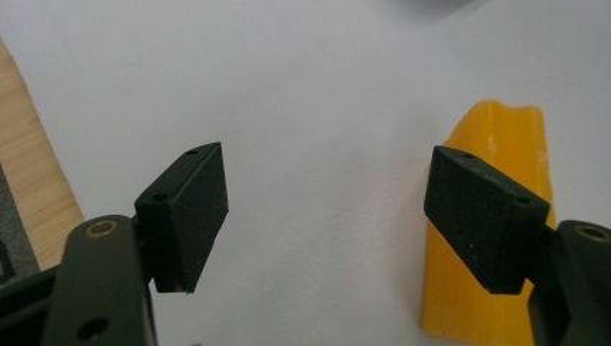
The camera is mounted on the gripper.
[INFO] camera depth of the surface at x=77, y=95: 23 centimetres
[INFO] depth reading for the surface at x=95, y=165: 21 centimetres
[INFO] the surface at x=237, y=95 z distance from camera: 23 centimetres
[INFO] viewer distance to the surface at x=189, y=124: 22 centimetres
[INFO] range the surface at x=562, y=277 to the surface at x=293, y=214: 14 centimetres
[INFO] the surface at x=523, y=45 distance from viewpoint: 25 centimetres
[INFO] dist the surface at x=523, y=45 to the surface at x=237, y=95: 23 centimetres
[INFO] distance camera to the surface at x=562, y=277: 6 centimetres
